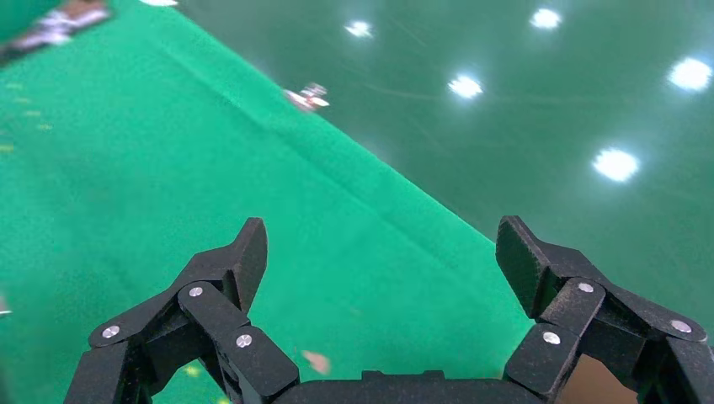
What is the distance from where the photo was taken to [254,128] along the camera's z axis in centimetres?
61.6

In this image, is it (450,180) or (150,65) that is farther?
(150,65)

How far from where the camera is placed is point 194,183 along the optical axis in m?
0.569

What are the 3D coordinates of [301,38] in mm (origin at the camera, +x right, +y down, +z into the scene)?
(-114, -331, 722)

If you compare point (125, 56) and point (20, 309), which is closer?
point (20, 309)

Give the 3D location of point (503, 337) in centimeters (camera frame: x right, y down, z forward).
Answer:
(16.2, 14.7, 40.9)

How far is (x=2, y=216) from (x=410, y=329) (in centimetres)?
63.8

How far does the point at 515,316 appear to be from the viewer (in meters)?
0.417

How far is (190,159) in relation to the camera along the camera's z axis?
595 millimetres

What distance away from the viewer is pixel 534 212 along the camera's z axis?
47.8 cm

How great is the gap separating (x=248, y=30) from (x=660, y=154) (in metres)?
0.750

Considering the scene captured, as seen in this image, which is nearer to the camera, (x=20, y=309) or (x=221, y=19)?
(x=20, y=309)

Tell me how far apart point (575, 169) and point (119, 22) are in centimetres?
97.1

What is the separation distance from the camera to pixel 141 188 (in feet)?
1.879

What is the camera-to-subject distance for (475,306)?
16.84 inches

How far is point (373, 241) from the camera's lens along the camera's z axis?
487 millimetres

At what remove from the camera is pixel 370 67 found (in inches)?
25.78

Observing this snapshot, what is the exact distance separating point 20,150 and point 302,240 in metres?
0.549

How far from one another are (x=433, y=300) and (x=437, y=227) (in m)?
0.096

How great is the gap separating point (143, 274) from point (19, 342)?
16.5 cm

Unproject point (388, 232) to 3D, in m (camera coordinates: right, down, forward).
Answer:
(0.039, 0.035, 0.490)
